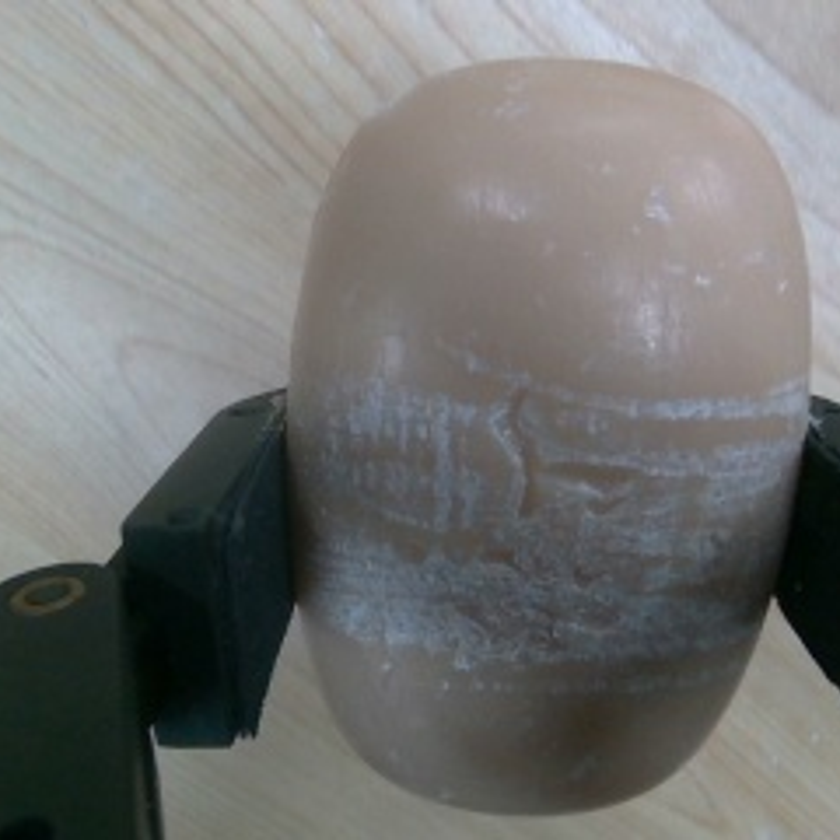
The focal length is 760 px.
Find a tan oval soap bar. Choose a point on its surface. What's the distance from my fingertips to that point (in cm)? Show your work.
Where the fingertips would meet: at (545, 463), depth ≈ 11.2 cm
Tan oval soap bar: at (551, 351), depth ≈ 6.9 cm
Forward = object depth − fingertip depth = 6.9 − 11.2 = -4.3 cm
Right of the fingertips ≈ -0.3 cm
Down from the fingertips ≈ -1.3 cm
Distance = √(forward² + right² + down²) = √((-4.3)² + (-0.3)² + (-1.3)²) = 4.5 cm
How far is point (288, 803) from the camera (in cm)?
18.0
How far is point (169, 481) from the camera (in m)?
0.075
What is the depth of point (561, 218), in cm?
6.8
